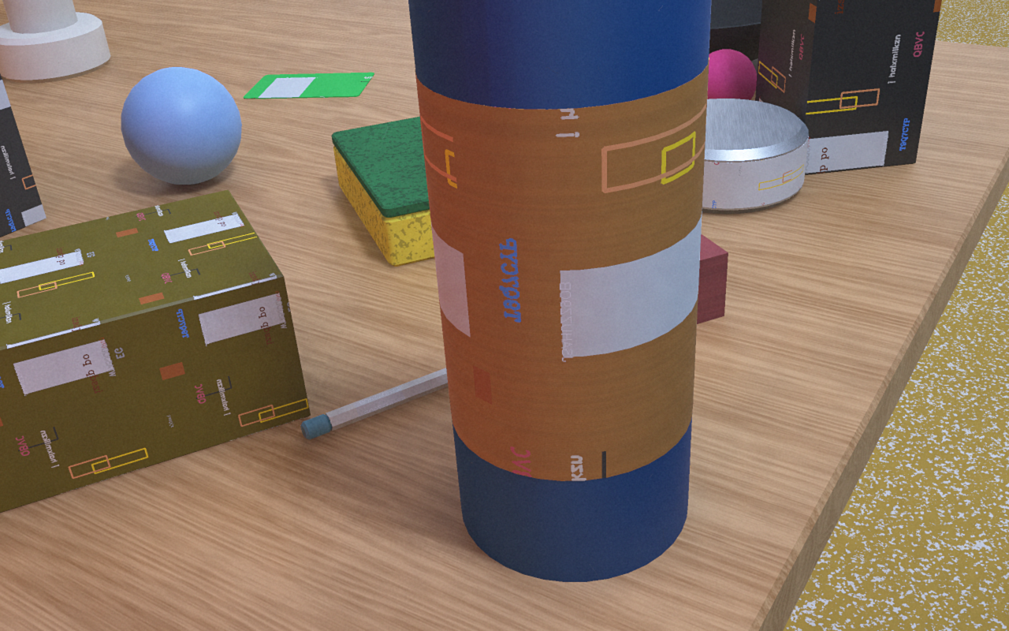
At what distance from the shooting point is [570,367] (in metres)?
0.268

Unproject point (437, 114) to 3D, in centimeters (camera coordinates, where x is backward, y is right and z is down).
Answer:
(-25.0, -1.6, -5.0)

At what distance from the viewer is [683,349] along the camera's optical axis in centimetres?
28.4

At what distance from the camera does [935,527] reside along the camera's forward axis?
1184mm

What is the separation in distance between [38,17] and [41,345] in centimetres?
55.1

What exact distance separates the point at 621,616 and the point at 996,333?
1421 mm

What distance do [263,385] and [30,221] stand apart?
10.39 inches

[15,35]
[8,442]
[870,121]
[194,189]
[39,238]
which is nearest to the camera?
[8,442]

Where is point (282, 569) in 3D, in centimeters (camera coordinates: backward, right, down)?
(-32.1, -7.0, 8.0)

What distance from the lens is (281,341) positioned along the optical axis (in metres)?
0.370

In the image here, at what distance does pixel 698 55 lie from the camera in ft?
0.802

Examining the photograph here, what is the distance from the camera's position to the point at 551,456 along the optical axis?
0.285 m

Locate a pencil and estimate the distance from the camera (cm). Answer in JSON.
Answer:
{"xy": [374, 405], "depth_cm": 38.5}

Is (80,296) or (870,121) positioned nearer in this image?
(80,296)

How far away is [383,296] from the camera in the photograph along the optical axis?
468mm

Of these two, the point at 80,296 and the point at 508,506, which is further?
the point at 80,296

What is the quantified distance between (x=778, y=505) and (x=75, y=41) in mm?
680

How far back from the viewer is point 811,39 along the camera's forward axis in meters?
0.521

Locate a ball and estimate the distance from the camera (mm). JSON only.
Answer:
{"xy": [731, 76], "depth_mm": 620}
